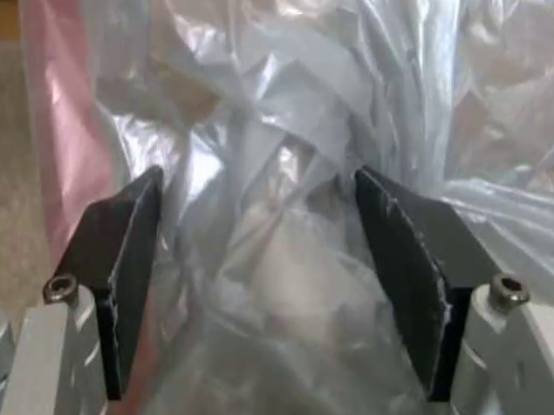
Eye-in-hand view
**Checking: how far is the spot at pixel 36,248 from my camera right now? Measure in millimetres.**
Around 337 millimetres.

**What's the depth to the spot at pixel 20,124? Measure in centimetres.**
Roughly 37.4 centimetres.

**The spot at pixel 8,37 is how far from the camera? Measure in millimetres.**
Its depth is about 400 millimetres.

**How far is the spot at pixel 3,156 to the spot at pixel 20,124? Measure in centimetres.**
approx 3.0 centimetres

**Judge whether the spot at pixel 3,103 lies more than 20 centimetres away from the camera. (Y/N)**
Y

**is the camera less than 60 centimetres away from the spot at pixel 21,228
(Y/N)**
Y

